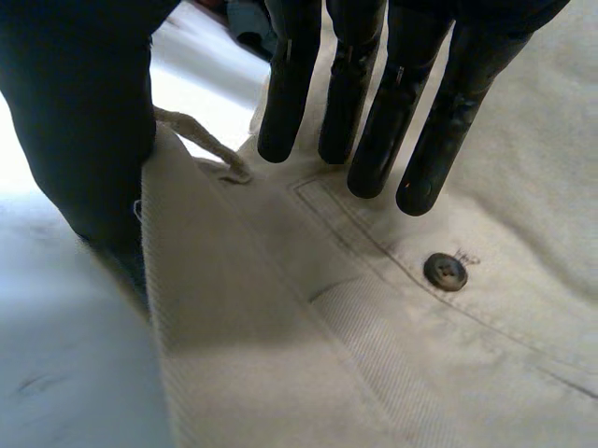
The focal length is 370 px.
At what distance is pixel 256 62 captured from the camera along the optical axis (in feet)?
1.23

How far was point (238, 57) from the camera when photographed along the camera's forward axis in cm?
35.8

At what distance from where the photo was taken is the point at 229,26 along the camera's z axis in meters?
0.41

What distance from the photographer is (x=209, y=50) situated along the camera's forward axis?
1.078ft

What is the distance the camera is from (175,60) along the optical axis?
0.902ft

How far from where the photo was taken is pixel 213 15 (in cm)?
39.8
